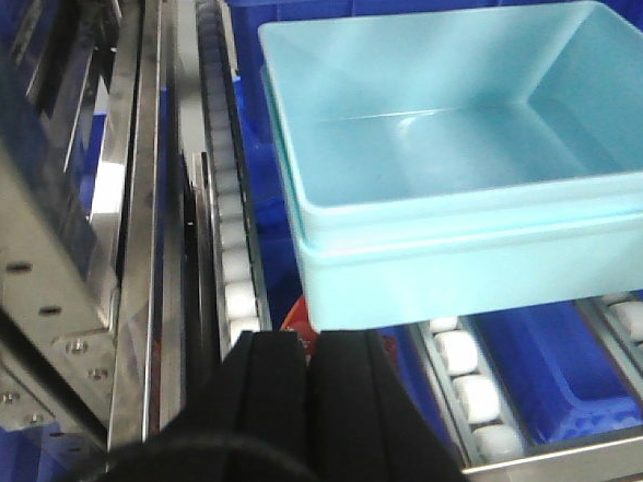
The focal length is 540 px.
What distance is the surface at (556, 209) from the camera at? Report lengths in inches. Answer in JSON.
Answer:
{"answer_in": 12.4}
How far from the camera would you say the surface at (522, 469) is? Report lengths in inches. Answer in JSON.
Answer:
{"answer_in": 12.8}
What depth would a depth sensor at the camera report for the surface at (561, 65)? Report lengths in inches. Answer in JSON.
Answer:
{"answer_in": 19.5}
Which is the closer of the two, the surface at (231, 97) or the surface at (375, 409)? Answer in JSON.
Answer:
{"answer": "surface at (375, 409)"}
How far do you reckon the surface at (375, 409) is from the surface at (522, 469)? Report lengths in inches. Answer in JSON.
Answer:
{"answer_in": 11.1}
